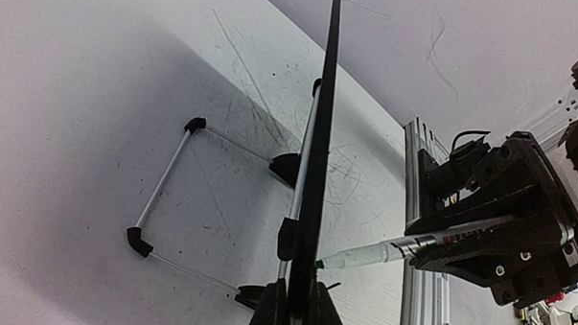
Would moving the gripper 2 inches in its pointing direction leave it still before the marker near 384,253?
A) Yes
B) No
B
Is the marker near 384,253 located at the right of the gripper, in this picture?
A) No
B) Yes
B
